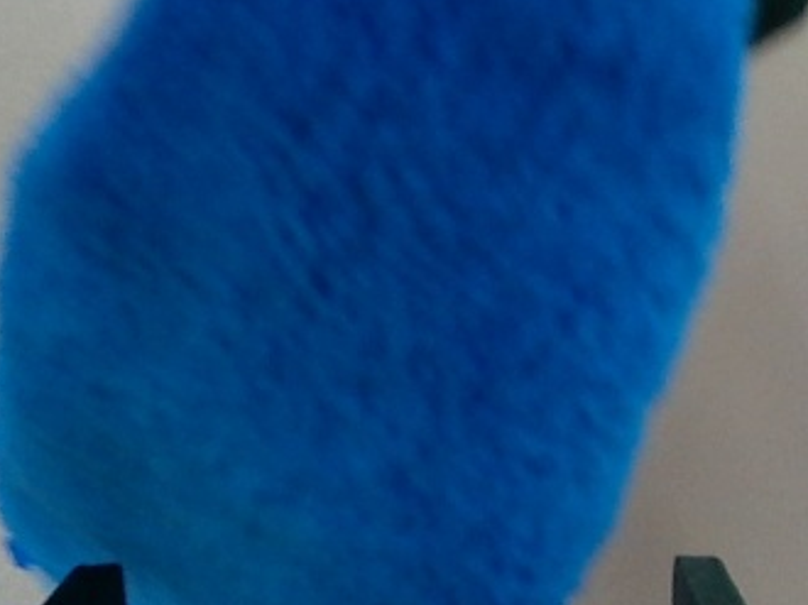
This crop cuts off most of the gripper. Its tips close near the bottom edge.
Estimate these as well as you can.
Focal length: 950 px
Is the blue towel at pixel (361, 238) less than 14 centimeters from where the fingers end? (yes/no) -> yes
